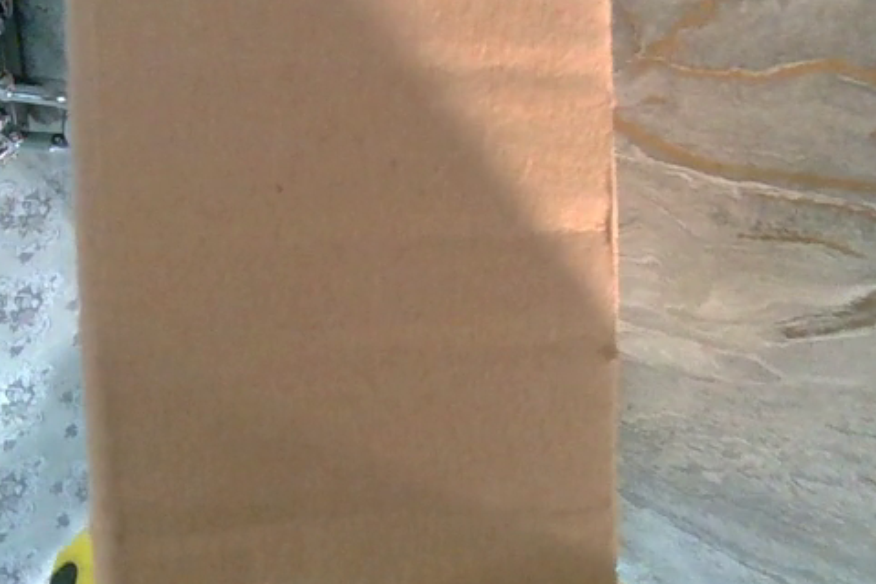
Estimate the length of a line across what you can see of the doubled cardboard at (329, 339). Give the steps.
Actual span ≈ 4.2 cm
Edge pixels: (85, 345), (614, 333)
Span in pixels = √((614 - 85)² + (345 - 333)²) = 529 px
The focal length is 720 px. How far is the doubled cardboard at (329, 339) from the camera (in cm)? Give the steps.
Depth = focal length · actual span / span in pixels = 720 · 4.2 / 529 = 5.7 cm
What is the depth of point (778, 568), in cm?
19.4
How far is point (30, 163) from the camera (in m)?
0.653
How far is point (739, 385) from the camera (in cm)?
14.6
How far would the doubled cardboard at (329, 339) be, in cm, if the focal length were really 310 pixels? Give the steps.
Depth = focal length · actual span / span in pixels = 310 · 4.2 / 529 = 2.5 cm
